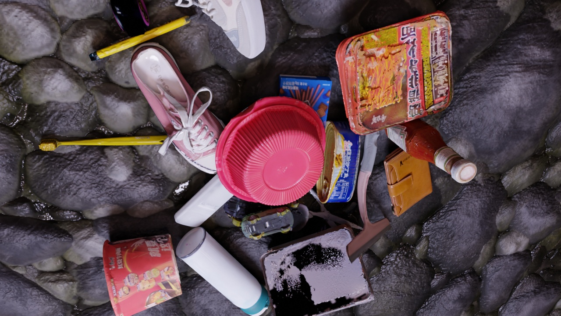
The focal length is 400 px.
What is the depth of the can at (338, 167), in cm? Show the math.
Edge pixels: (346, 122), (333, 202)
Actual span: about 14.3 cm
Apparent span = sqrt((346 - 333)^2 + (202 - 122)^2) = 81 px
Depth = focal length * actual span / apparent span = 400 * 14.3 / 81 = 70.6 cm
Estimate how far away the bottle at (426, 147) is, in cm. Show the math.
Edge pixels: (389, 126), (474, 177)
Actual span: about 15.9 cm
Apparent span = sqrt((474 - 389)^2 + (177 - 126)^2) = 99 px
Depth = focal length * actual span / apparent span = 400 * 15.9 / 99 = 64.2 cm
